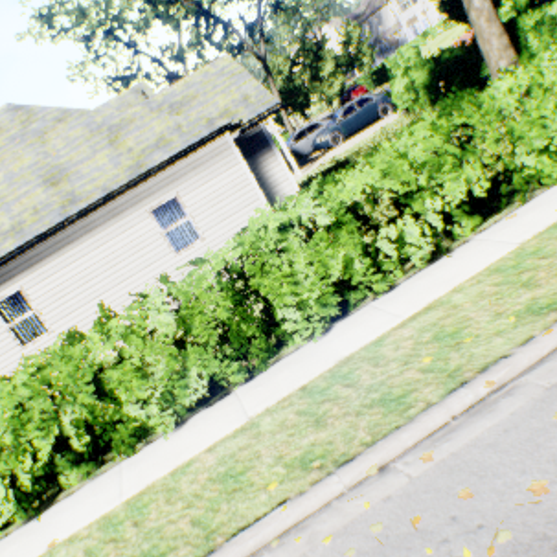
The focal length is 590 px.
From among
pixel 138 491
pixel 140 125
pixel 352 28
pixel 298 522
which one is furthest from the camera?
pixel 352 28

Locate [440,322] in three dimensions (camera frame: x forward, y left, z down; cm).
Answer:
(666, -179, 50)

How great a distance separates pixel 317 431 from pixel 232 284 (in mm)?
2694

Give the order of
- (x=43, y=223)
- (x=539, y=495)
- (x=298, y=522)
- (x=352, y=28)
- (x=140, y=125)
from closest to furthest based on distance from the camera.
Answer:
(x=539, y=495) → (x=298, y=522) → (x=43, y=223) → (x=140, y=125) → (x=352, y=28)

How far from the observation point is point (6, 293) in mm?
15786

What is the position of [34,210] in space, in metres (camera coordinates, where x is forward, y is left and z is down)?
(16.21, 6.87, -1.88)

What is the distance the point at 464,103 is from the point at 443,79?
53.4 feet

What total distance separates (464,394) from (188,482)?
3060 millimetres

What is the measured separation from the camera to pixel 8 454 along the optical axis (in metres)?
7.45

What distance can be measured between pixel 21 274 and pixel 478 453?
14.2 metres

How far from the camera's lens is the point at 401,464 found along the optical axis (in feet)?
16.2

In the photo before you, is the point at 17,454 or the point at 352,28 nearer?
the point at 17,454

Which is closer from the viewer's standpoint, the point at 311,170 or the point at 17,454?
the point at 17,454

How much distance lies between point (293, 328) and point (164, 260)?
9272mm

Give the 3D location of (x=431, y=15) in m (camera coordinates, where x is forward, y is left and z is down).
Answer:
(75.80, -18.95, -32.92)

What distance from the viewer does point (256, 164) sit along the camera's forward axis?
17.6 m

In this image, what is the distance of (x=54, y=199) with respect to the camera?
53.4 ft

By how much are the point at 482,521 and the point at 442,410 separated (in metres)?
1.26

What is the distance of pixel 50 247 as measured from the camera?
15921mm

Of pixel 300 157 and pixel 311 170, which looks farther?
pixel 300 157

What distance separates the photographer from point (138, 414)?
7605 millimetres

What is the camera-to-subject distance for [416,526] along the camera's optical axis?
4215mm

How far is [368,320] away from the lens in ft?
25.5
